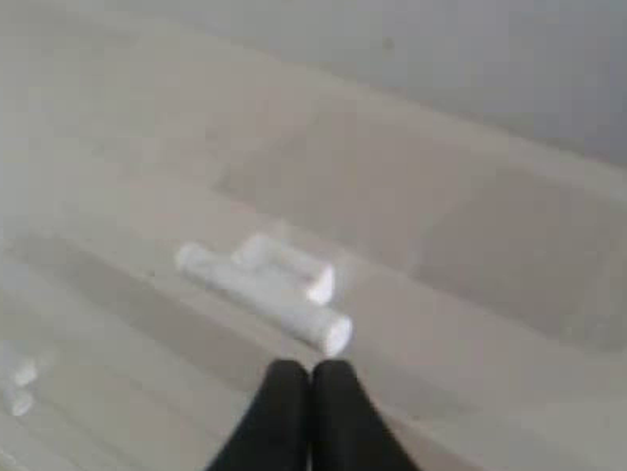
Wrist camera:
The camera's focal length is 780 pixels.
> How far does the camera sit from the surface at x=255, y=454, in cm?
Seen from the camera, the surface at x=255, y=454 lies at a depth of 8.8 cm.
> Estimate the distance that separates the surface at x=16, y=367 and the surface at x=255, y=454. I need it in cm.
The distance of the surface at x=16, y=367 from the surface at x=255, y=454 is about 26.7 cm.
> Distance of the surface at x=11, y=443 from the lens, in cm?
The distance from the camera to the surface at x=11, y=443 is 30.1 cm.
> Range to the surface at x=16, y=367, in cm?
In this image, the depth of the surface at x=16, y=367 is roughly 32.7 cm.
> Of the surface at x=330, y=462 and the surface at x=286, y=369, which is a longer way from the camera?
As for the surface at x=330, y=462 and the surface at x=286, y=369, the farther away is the surface at x=286, y=369.
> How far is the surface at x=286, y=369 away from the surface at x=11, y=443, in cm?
A string stretched from the surface at x=286, y=369 to the surface at x=11, y=443 would measure 22.5 cm.
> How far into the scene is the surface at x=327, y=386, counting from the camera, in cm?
The picture puts the surface at x=327, y=386 at a depth of 10.6 cm.
